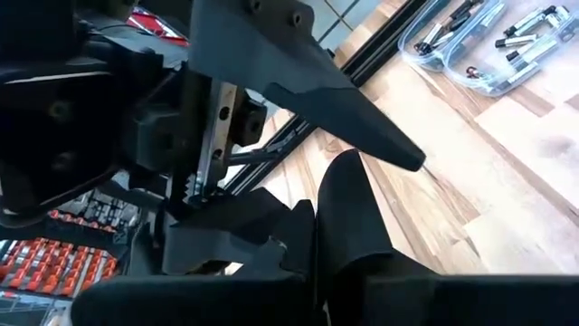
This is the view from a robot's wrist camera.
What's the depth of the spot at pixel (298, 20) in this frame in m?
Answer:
0.128
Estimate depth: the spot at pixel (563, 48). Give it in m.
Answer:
0.331
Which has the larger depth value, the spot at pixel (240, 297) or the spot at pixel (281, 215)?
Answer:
spot at pixel (281, 215)
